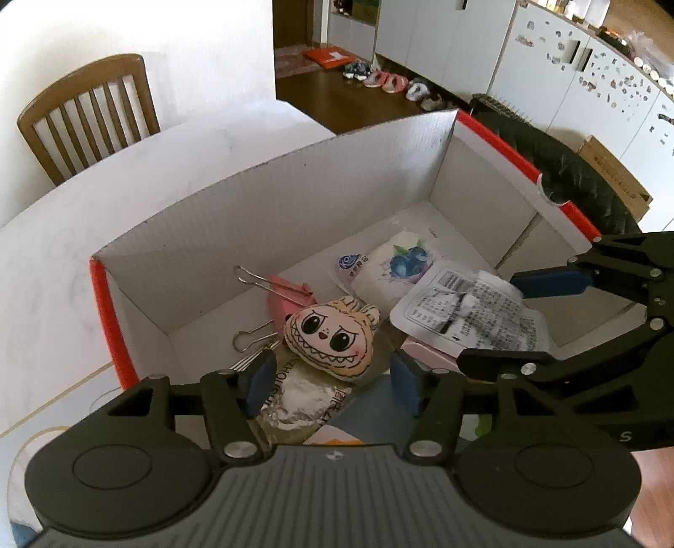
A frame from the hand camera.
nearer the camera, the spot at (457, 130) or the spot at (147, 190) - The spot at (457, 130)
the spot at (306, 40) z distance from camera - 228.1 cm
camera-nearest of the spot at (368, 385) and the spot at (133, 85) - The spot at (368, 385)
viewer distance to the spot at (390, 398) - 14.9 cm
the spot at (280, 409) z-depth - 15.5 cm
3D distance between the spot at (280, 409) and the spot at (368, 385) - 4.9 cm
